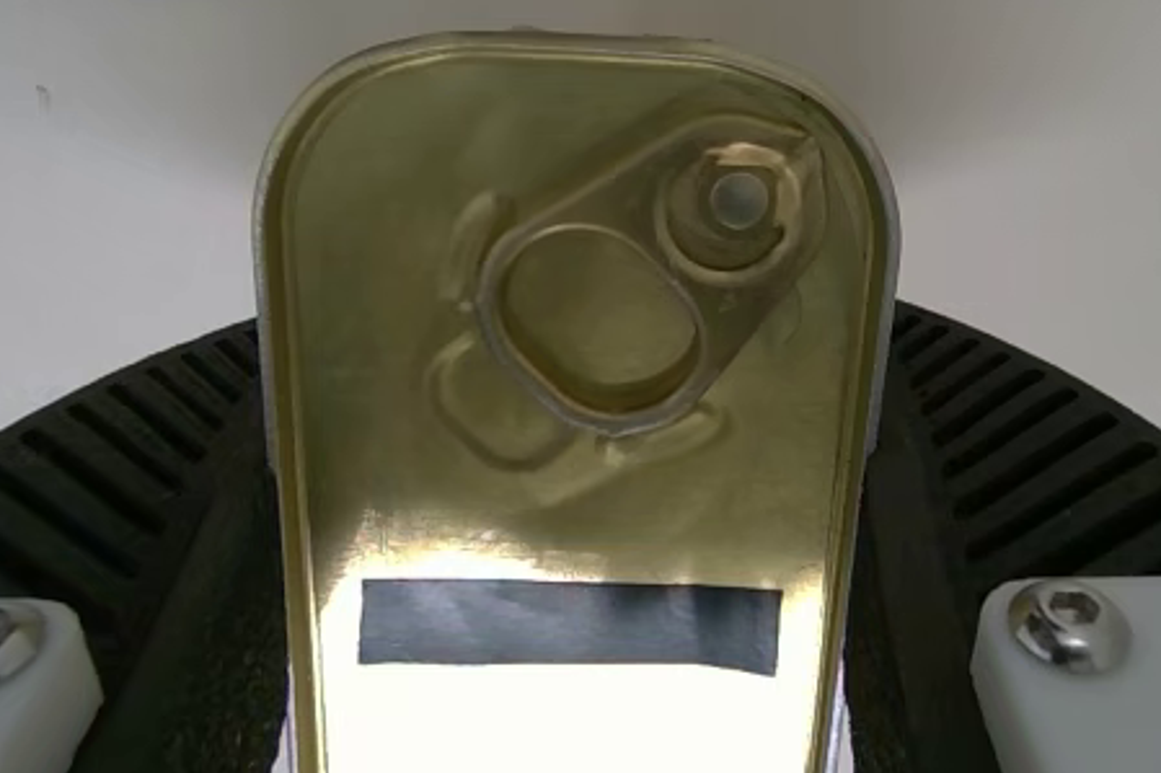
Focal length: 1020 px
Question: Okay, and how long is the black strip at (417, 621)?
Answer: around 3.8cm

